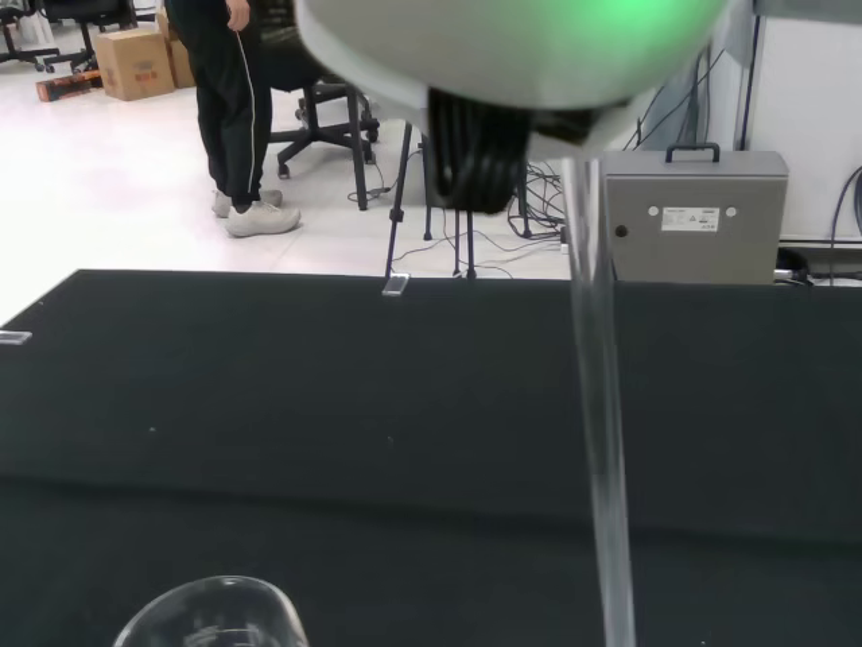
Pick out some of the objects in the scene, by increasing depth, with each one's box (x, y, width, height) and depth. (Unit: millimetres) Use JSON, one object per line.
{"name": "clear glass cup", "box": [114, 576, 194, 71], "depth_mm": 334}
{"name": "black tripod", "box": [385, 123, 92, 156], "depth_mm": 1946}
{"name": "gray metal box", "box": [602, 151, 186, 133], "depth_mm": 2150}
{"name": "black office chair", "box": [263, 31, 117, 179], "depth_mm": 2973}
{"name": "cardboard box", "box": [94, 30, 80, 71], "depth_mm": 4780}
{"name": "cardboard box", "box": [36, 70, 66, 32], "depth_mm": 4918}

